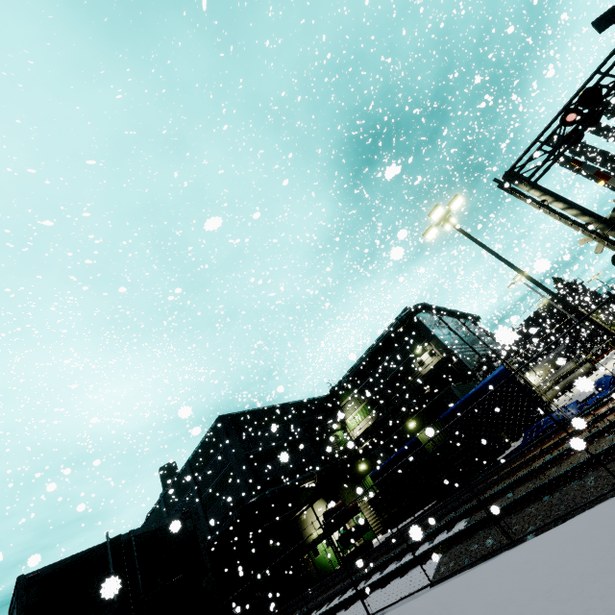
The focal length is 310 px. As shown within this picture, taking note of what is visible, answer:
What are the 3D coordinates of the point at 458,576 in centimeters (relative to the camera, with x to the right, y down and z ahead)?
(296, 526, 602)

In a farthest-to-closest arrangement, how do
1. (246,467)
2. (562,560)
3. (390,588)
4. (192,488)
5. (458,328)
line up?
(458,328) > (192,488) > (246,467) > (390,588) > (562,560)

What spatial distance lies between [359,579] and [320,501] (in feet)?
64.2

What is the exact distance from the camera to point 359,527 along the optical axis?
18281mm

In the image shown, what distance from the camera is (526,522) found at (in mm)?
5832

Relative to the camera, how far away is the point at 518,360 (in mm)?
46656

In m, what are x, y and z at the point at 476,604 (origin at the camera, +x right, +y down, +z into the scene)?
(2.58, 4.55, 4.71)

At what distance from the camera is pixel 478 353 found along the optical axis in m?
36.2

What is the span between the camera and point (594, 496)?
505 cm

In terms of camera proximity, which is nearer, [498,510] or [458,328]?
[498,510]

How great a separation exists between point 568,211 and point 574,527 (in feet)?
40.6

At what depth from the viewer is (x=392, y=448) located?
84.7 ft

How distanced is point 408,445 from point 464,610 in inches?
480

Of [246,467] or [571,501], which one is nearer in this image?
[571,501]

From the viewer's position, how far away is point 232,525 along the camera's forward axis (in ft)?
79.4

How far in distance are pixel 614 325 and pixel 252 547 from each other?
224ft

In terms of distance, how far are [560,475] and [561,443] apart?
168 inches

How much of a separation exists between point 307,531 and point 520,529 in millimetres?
25076

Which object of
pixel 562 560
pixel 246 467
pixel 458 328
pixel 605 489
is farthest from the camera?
pixel 458 328

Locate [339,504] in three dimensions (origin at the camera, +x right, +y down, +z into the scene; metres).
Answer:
(2.07, 12.72, 19.81)

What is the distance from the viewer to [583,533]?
171 inches

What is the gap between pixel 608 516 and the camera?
14.2ft

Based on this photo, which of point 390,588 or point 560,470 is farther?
point 390,588
